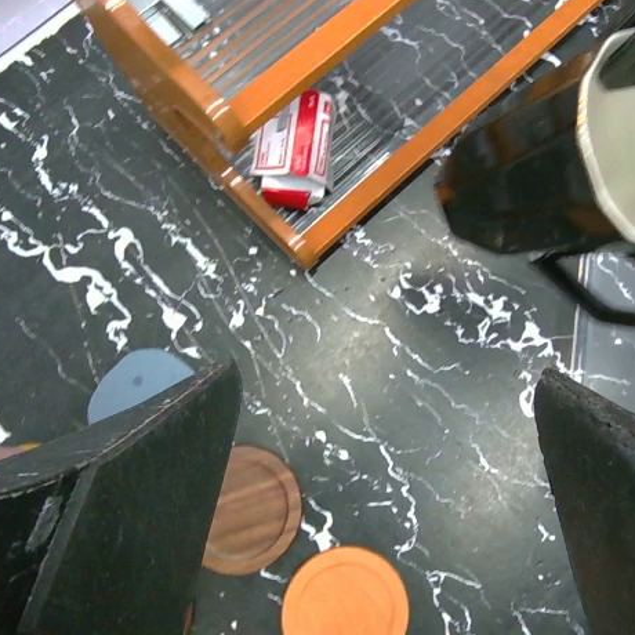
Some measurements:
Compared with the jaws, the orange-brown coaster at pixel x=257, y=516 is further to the left in the image.
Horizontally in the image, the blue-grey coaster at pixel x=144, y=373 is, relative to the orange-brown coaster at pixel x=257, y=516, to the left.
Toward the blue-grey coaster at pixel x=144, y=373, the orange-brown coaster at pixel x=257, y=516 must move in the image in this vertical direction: up.
